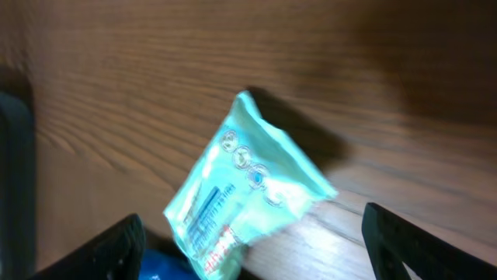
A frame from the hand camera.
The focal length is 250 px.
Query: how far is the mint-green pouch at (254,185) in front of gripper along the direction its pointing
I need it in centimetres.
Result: Looks like 5 cm.
